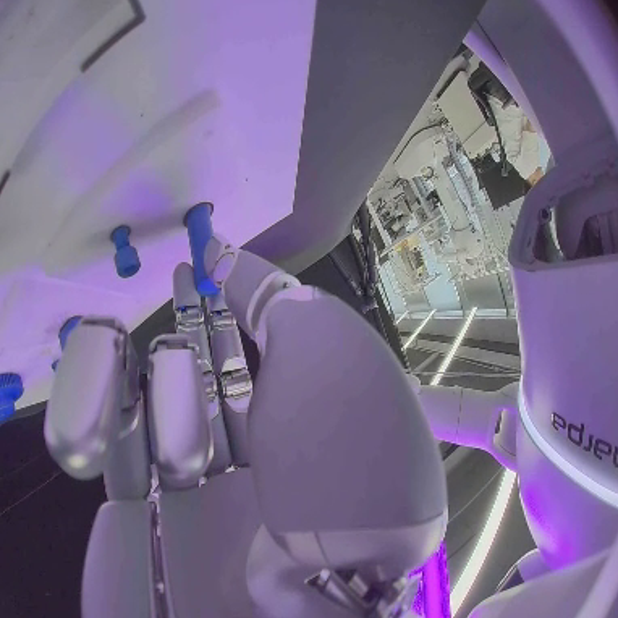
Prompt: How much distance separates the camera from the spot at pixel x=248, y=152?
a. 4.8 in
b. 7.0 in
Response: a. 4.8 in

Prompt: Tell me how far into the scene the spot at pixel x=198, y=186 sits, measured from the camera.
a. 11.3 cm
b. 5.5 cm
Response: a. 11.3 cm

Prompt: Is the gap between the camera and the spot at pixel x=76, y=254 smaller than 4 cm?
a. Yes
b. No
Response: b. No

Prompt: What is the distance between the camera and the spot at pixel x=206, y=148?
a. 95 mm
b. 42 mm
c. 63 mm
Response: a. 95 mm

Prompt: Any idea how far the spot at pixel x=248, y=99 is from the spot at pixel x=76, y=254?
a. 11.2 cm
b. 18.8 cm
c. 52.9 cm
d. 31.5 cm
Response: a. 11.2 cm

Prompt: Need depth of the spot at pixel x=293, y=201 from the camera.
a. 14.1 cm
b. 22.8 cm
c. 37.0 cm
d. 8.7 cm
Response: b. 22.8 cm

